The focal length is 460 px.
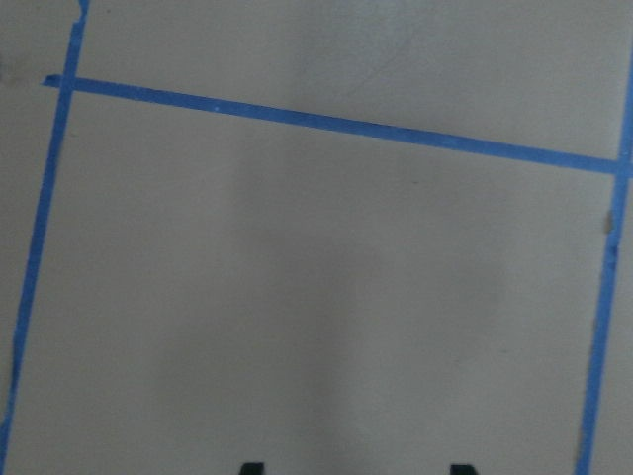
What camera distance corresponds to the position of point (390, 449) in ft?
1.049

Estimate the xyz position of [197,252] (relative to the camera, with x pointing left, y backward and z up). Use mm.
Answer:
(87, -329, -12)

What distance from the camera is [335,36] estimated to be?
332mm

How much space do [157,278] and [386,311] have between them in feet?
0.542

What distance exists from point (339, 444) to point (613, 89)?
12.49 inches

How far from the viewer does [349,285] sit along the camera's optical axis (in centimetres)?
32.5

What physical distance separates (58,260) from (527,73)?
0.364 m

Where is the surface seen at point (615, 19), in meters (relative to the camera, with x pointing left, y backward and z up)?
(-0.213, -0.325, 0.155)

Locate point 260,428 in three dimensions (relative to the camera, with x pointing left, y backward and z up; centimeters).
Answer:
(4.0, -32.3, -13.6)

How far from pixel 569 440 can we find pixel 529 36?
286 millimetres

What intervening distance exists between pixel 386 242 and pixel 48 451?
0.285 metres

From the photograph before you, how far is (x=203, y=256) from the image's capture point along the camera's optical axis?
0.329m

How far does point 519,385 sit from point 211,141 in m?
0.279

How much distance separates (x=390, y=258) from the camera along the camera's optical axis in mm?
324

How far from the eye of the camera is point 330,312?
0.324 m

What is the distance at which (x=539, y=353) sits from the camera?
31.9cm

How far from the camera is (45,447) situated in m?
0.328

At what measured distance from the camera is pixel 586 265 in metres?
0.320
